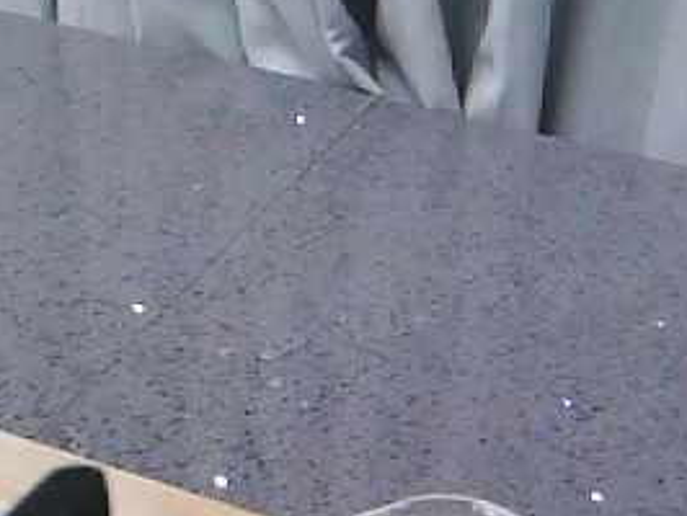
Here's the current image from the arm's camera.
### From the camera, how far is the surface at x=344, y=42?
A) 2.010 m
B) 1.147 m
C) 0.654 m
C) 0.654 m

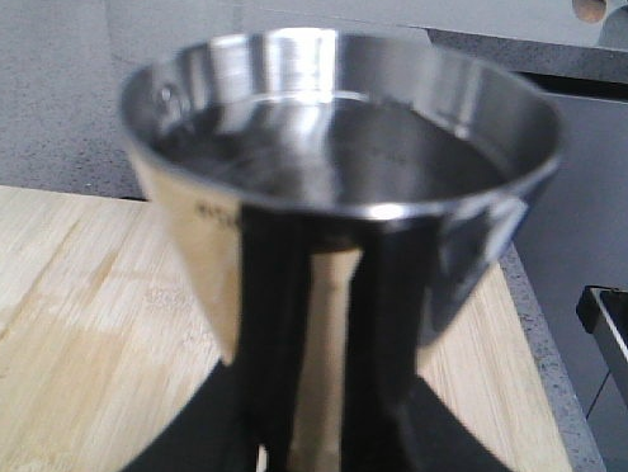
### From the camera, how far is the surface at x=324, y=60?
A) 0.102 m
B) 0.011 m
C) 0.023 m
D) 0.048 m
A) 0.102 m

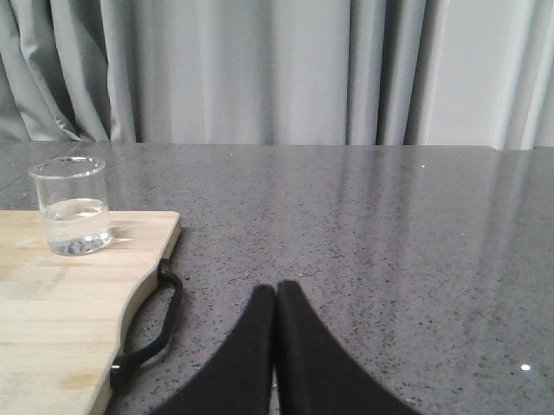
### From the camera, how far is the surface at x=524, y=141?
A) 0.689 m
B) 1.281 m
A) 0.689 m

